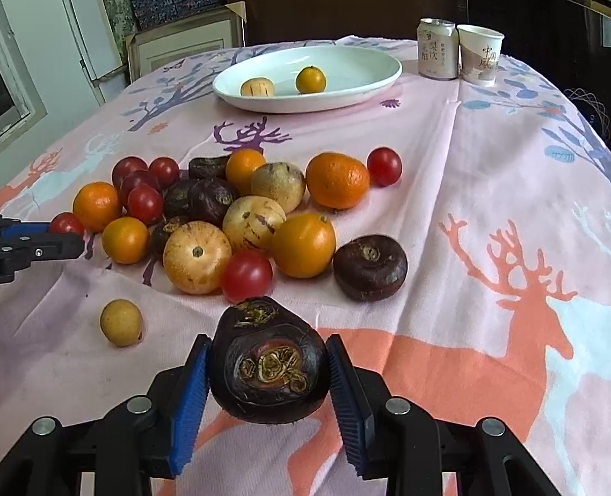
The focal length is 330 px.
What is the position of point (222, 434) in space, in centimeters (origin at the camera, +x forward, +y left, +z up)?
(13.7, 3.8, -8.9)

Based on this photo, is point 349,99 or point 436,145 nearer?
point 436,145

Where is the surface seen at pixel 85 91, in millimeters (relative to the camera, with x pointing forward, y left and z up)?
(1167, 1003, 752)

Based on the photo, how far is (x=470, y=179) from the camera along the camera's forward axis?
243 mm

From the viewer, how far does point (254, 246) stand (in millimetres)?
199

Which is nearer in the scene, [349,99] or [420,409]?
[420,409]

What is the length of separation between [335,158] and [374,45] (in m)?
0.49

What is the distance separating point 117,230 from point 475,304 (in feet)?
0.79

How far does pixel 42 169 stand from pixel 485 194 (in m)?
0.58

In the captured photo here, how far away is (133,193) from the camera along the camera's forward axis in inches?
9.09

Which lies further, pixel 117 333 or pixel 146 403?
pixel 117 333

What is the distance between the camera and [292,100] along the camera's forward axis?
32.1 centimetres

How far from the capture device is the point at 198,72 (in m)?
0.58

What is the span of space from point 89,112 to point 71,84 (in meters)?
0.18

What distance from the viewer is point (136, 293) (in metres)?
0.20

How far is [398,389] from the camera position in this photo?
14.5cm

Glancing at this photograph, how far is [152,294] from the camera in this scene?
0.653 ft

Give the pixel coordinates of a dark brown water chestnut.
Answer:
(270,367)
